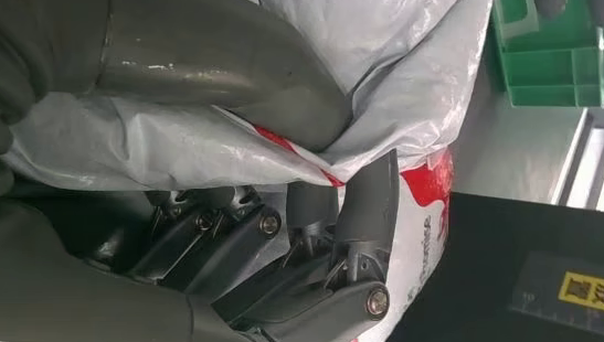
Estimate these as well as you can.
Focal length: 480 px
the spot at pixel (499, 270) camera distance - 277 mm
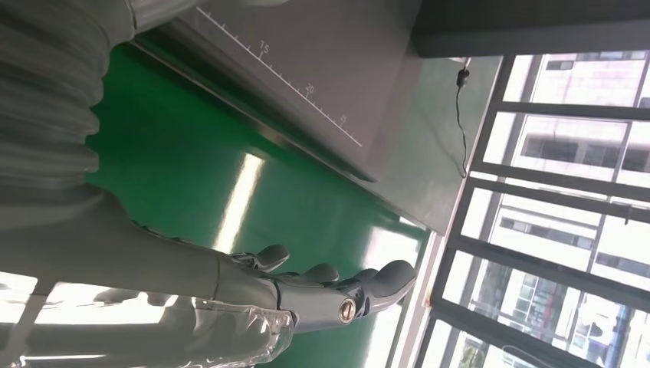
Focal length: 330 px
the spot at pixel (560, 234) camera distance - 2043 mm
